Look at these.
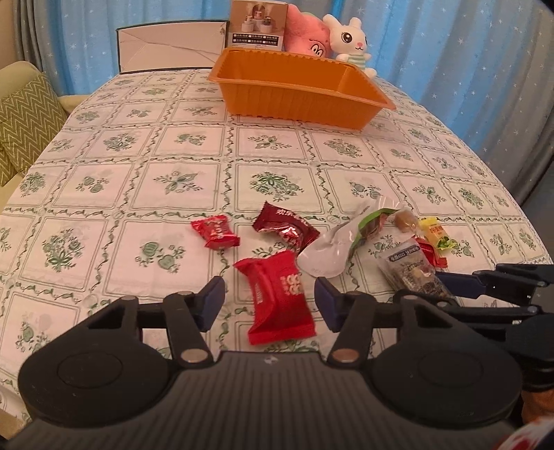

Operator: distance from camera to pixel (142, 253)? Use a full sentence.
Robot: The estimated depth of pixel (142, 253) from the camera is 19.1 cm.
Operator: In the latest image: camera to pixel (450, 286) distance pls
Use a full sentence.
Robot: The camera sees pixel (450, 286) at a depth of 17.1 cm.
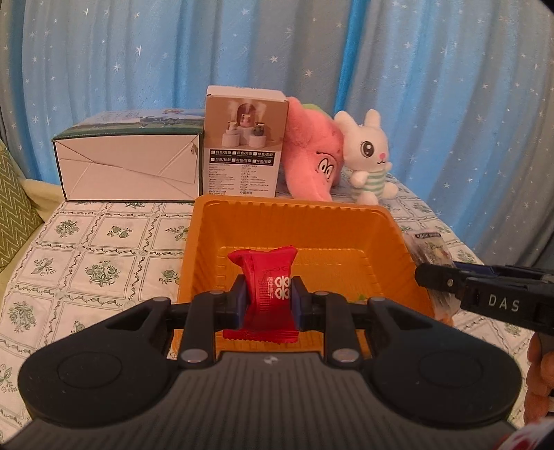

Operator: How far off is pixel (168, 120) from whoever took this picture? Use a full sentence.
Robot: The distance between the lens and pixel (168, 120) is 41.5 cm.
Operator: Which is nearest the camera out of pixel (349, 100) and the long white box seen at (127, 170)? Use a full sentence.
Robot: When pixel (349, 100) and the long white box seen at (127, 170) are compared by distance to the camera, the closer is the long white box seen at (127, 170).
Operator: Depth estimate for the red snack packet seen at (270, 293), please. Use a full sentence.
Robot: The red snack packet seen at (270, 293) sits 13.7 cm from the camera.
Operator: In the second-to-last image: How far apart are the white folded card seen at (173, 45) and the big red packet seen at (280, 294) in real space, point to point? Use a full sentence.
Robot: A string stretched from the white folded card seen at (173, 45) to the big red packet seen at (280, 294) would measure 60.8 cm.
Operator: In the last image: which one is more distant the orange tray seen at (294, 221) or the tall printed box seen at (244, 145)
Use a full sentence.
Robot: Of the pair the orange tray seen at (294, 221) and the tall printed box seen at (244, 145), the one farther out is the tall printed box.
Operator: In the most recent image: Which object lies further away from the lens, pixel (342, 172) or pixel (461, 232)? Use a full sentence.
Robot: Of pixel (342, 172) and pixel (461, 232), the one with the larger depth is pixel (461, 232).
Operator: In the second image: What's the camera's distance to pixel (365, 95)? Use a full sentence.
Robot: The scene depth at pixel (365, 95) is 57.7 cm.
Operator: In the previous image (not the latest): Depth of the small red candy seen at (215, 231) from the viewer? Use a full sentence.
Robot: The small red candy seen at (215, 231) sits 19.3 cm from the camera.
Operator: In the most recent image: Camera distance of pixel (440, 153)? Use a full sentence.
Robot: The z-distance from the camera to pixel (440, 153) is 70.1 cm.
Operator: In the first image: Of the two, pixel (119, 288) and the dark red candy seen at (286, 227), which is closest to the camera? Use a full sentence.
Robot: Of pixel (119, 288) and the dark red candy seen at (286, 227), the camera is closer to pixel (119, 288).
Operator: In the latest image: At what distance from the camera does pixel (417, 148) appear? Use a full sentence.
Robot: From where the picture was taken, pixel (417, 148) is about 70.7 cm away.
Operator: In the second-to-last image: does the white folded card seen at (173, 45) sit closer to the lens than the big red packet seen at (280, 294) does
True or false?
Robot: false
